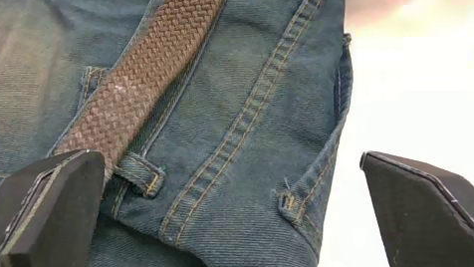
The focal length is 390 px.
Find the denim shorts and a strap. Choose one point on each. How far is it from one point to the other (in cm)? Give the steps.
Denim shorts: at (20, 6), depth ≈ 20.5 cm
Strap: at (114, 116), depth ≈ 16.8 cm
Difference in the image plane ≈ 8.5 cm
Depth difference = 20.5 - 16.8 = 3.7 cm
Total distance = √(difference in the image plane² + depth difference²) = √(8.5² + 3.7²) = 9.3 cm
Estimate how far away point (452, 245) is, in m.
0.07
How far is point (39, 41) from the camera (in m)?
0.20
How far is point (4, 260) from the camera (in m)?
0.06
